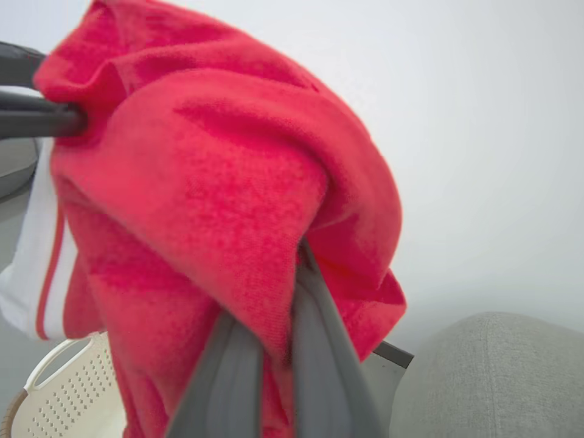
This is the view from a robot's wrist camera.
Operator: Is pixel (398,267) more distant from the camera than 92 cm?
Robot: Nope.
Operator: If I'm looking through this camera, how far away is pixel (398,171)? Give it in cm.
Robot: Its depth is about 51.0 cm.
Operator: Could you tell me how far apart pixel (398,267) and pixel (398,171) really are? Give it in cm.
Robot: 16.9 cm or so.
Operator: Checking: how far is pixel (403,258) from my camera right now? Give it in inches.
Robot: It's roughly 21.4 in from the lens.
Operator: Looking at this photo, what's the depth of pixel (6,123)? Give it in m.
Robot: Pixel (6,123) sits about 0.093 m away.
